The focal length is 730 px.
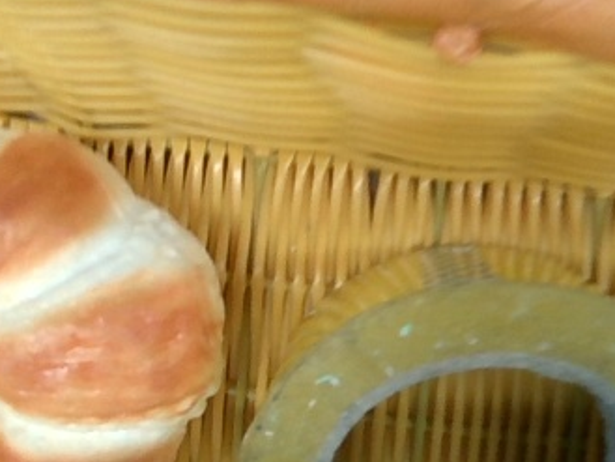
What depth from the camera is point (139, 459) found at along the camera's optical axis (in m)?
0.16

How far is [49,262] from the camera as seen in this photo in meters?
0.15

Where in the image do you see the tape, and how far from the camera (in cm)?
[501, 459], 19.5 cm

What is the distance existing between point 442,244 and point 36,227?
0.10 m

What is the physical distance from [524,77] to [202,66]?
6.5cm

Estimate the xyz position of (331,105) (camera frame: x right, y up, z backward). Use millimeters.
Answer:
(6, 28, -162)

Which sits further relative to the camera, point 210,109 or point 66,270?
point 210,109

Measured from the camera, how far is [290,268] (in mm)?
195

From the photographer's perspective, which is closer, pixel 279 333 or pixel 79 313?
pixel 79 313

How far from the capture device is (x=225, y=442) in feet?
0.66

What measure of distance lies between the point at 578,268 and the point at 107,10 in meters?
0.13

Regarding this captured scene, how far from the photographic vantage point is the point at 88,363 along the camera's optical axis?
0.15 meters

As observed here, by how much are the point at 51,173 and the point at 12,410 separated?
0.05 metres

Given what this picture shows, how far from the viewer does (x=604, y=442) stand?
0.622ft

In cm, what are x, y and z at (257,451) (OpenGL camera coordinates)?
(-1.0, -4.5, -14.8)

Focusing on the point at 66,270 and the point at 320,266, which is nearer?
the point at 66,270

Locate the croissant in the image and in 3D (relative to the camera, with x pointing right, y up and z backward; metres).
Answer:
(66, 330), at (-0.048, -0.020, -0.149)

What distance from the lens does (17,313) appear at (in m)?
0.15

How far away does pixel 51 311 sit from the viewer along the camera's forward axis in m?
0.15
